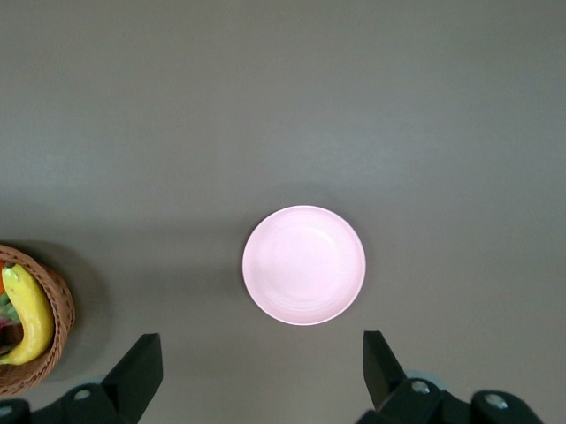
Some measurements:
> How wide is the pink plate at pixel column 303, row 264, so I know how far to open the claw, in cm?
19.7 cm
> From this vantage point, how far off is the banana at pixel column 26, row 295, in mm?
506 mm
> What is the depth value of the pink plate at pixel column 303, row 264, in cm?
56.7 cm
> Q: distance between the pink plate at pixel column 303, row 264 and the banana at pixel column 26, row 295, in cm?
42.2 cm
